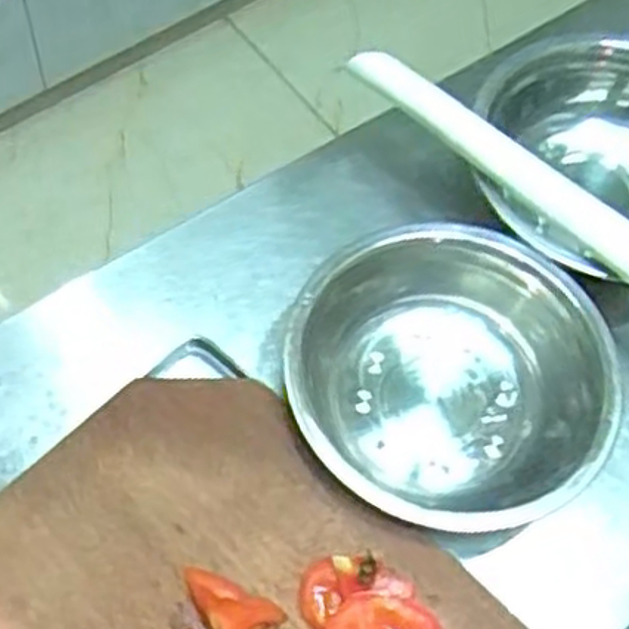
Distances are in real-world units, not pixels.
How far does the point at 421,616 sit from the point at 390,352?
0.557 ft

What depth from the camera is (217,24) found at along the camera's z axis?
5.340ft

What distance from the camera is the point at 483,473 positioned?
0.546 meters

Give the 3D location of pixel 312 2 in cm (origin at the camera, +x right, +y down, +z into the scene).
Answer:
(-0.6, -56.5, 174.0)

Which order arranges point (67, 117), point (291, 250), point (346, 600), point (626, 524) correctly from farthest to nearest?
1. point (67, 117)
2. point (291, 250)
3. point (626, 524)
4. point (346, 600)

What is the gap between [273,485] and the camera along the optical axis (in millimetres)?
504

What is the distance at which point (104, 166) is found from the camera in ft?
5.382

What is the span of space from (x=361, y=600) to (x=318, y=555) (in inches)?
1.51

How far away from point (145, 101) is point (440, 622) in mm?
1305

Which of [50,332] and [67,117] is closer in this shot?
[50,332]

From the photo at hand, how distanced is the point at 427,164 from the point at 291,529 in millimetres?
268

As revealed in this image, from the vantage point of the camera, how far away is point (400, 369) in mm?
574

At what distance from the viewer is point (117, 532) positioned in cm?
48.4

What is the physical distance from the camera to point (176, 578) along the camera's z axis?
478 mm

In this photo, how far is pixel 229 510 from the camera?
498mm

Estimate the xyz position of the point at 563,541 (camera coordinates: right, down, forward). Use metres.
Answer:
(0.136, 0.125, 0.544)

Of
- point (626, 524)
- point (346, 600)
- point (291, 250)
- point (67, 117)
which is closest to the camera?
point (346, 600)

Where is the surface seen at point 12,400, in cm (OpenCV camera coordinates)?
(-17.8, 5.1, 54.8)

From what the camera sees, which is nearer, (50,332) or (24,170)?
(50,332)

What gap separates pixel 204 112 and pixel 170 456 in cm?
122.6

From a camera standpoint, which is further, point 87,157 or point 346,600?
point 87,157

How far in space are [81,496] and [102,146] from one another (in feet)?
3.998

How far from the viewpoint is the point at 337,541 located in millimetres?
492
